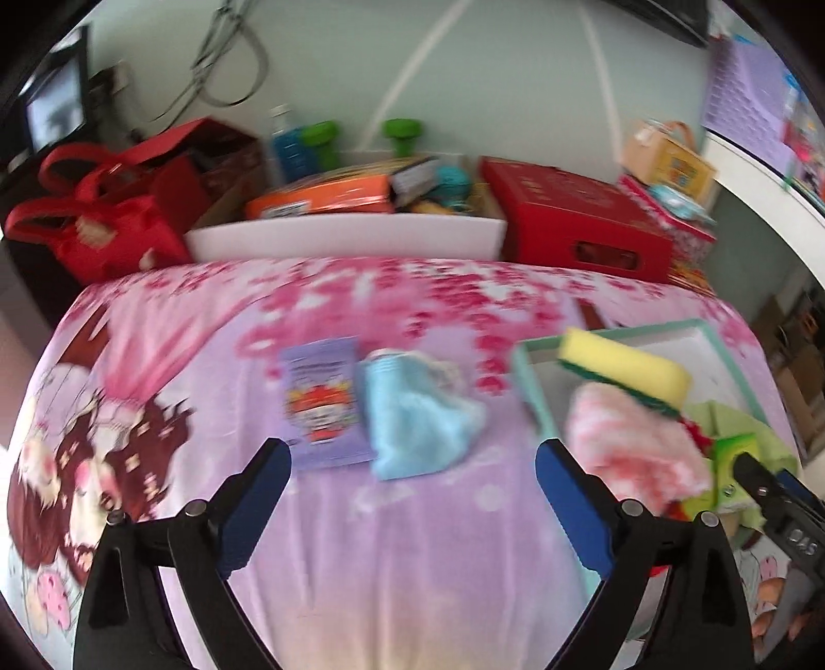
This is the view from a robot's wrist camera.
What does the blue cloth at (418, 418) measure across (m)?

0.070 metres

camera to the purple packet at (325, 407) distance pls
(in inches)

7.8 inches

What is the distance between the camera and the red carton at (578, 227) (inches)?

15.3 inches

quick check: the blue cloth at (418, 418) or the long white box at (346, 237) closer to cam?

the blue cloth

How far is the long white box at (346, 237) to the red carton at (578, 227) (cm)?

32.5 centimetres

